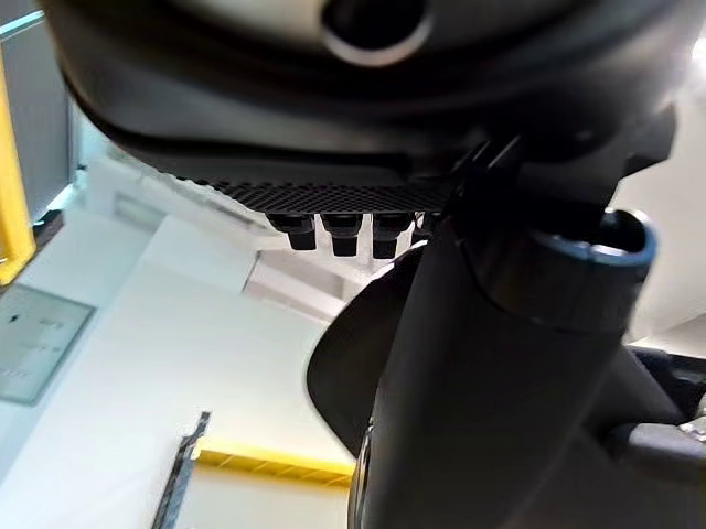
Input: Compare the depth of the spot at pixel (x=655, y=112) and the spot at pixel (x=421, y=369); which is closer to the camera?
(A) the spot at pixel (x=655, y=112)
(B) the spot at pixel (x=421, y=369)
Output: (A)
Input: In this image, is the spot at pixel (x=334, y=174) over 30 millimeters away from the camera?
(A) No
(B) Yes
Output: (B)
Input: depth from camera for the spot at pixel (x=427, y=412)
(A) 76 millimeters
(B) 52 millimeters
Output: (A)
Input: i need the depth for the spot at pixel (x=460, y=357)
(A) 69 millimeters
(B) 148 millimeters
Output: (A)
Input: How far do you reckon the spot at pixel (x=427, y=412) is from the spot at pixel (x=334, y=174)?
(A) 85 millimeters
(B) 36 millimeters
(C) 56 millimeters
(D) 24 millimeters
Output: (C)
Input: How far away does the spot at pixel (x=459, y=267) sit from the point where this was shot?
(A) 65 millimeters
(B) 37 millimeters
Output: (A)
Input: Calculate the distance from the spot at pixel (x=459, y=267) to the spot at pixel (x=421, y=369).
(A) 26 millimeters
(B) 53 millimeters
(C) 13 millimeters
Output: (A)
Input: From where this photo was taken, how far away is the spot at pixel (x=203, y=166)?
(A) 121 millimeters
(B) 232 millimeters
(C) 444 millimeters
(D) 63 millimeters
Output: (D)
